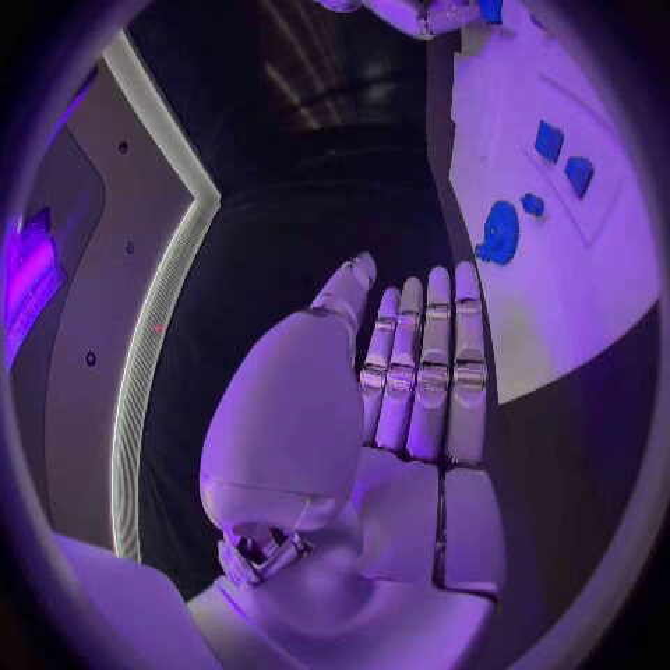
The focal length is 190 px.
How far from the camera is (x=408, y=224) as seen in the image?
0.71 meters

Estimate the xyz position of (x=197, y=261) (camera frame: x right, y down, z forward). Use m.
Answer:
(-1.057, -0.444, 1.171)

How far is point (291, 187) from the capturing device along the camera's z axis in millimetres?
1043

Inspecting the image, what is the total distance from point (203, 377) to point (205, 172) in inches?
53.25

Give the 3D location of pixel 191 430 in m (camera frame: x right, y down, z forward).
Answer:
(-0.743, 0.393, 0.757)

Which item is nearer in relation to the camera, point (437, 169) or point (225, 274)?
point (437, 169)

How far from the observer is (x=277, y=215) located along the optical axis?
0.99 m

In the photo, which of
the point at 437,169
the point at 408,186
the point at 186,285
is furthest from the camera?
the point at 186,285

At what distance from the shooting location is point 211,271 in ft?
3.45

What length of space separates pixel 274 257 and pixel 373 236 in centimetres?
48.1

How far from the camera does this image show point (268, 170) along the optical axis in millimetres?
1177

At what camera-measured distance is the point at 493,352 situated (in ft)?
0.70

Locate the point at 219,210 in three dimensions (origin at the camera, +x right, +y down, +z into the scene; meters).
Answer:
(-1.004, -0.857, 1.313)

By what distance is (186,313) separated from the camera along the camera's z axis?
1.02m

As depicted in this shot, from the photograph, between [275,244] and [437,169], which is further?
[275,244]

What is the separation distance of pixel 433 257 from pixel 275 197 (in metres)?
0.98

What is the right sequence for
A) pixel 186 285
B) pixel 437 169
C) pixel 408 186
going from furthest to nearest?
pixel 186 285, pixel 408 186, pixel 437 169

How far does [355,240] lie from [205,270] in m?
1.02

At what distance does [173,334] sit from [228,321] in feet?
1.95

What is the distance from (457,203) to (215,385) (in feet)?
3.38

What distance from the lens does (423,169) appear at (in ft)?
2.56

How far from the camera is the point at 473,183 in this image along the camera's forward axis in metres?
0.22

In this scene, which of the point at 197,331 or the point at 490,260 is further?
the point at 197,331
